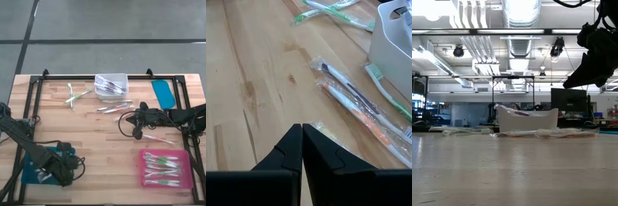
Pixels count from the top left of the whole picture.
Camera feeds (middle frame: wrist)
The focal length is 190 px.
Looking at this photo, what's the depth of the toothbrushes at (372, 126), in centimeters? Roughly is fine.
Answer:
24cm
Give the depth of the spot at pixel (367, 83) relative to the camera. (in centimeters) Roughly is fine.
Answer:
29cm
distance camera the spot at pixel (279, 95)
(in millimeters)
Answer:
269mm
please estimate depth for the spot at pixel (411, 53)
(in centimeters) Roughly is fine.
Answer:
29cm
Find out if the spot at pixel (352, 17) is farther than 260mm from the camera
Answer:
yes
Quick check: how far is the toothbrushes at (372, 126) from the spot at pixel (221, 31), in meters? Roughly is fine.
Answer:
0.34m
